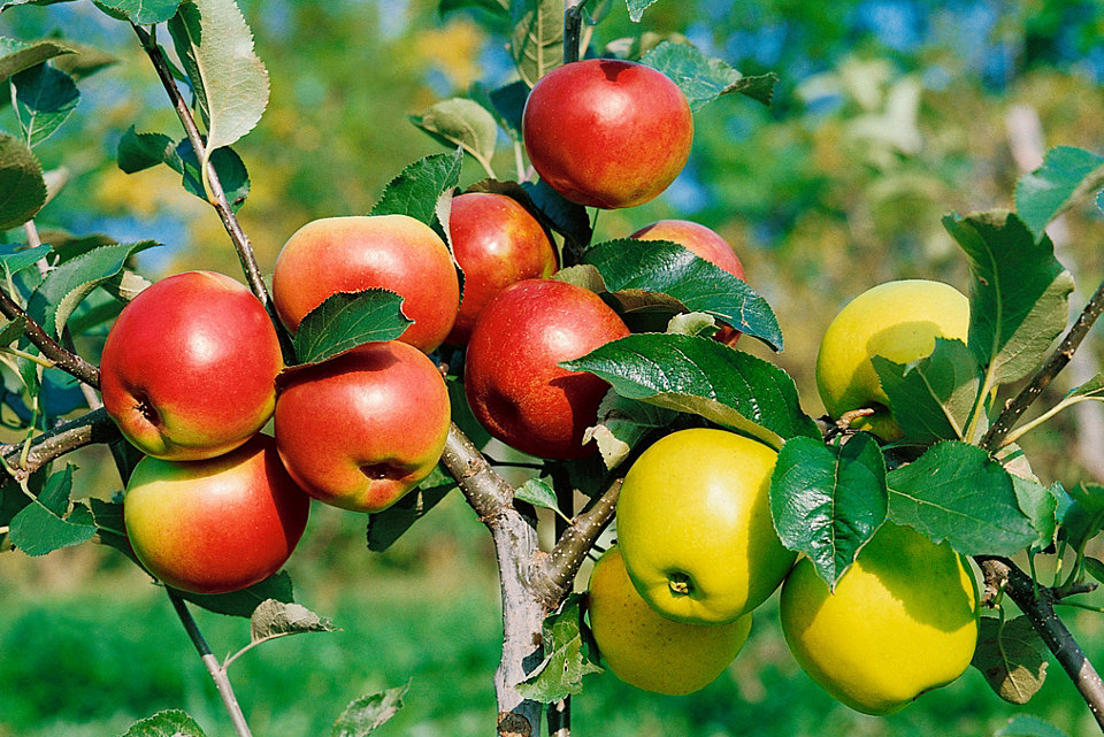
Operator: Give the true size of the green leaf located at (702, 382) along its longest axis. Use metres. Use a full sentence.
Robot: End to end, the green leaf located at (702, 382) spans about 0.10 meters.
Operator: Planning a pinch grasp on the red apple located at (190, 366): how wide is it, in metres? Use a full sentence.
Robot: The red apple located at (190, 366) is approximately 0.07 meters in width.
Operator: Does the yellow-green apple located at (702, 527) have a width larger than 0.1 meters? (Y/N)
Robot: N
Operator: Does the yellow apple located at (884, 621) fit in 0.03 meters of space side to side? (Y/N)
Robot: N
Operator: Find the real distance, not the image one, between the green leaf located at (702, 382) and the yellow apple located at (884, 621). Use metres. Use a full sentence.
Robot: The 3D distance between the green leaf located at (702, 382) and the yellow apple located at (884, 621) comes to 0.11 meters.
